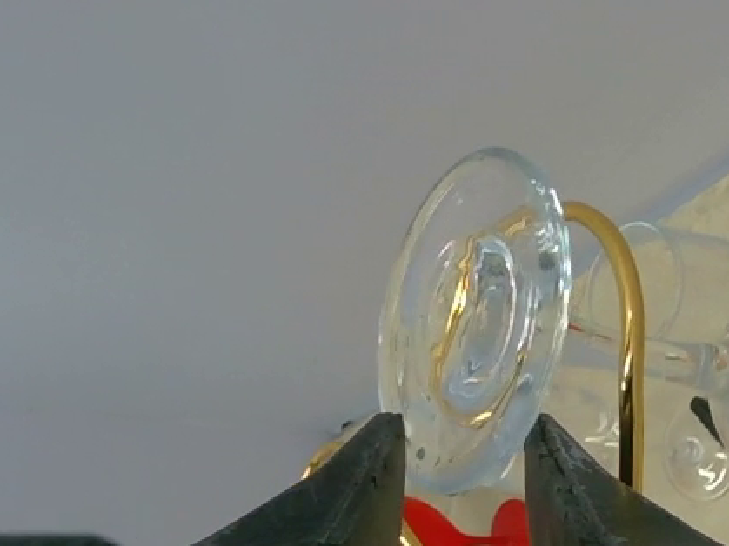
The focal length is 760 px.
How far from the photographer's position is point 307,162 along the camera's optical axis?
0.507 meters

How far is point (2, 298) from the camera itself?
66.4cm

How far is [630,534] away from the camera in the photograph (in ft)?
0.259

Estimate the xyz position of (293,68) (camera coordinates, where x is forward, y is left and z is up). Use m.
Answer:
(0.424, 0.037, 0.111)

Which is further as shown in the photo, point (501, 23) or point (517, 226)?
point (501, 23)

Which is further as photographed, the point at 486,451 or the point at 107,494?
the point at 107,494

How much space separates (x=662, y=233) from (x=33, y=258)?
476 mm

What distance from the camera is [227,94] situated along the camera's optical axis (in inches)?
17.37

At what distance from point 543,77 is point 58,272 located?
0.409 metres

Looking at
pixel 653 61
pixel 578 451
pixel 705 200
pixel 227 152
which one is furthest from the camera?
pixel 705 200

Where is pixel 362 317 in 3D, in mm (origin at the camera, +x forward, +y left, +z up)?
(745, -1, -44)

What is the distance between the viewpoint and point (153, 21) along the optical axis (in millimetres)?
387

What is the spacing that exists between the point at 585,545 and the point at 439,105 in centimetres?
40.2

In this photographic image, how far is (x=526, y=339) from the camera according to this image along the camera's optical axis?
0.136 m

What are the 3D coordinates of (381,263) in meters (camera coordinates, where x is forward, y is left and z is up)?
(0.641, -0.017, 0.008)

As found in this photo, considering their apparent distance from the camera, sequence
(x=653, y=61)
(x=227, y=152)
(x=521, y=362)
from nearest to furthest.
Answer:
1. (x=521, y=362)
2. (x=653, y=61)
3. (x=227, y=152)

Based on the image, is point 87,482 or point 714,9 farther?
point 87,482

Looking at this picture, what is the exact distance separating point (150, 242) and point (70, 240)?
0.178 feet

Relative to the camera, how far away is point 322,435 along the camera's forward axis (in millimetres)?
1110

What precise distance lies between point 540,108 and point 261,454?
74.3 centimetres

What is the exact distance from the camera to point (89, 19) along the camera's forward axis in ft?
1.258

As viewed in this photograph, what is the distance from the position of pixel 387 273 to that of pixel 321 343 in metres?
0.178

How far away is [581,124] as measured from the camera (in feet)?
1.568
